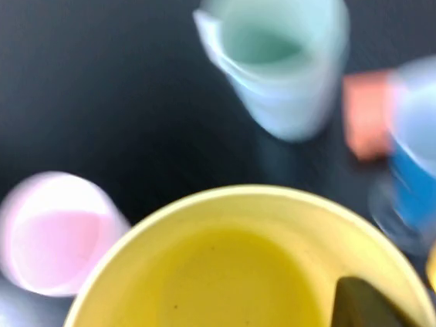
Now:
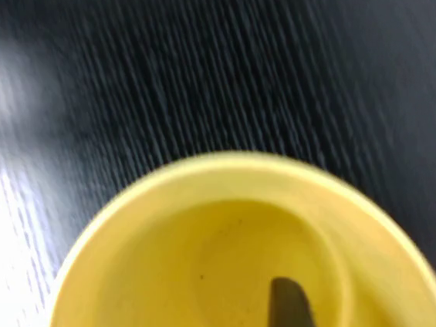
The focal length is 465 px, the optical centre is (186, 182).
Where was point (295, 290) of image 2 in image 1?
on the gripper
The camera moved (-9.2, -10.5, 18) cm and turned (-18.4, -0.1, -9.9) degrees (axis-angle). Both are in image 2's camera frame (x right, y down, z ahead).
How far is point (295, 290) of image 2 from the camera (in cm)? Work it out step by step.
In image 1: it moves with the camera, so can't triangulate
Depth ≈ 10.6 cm
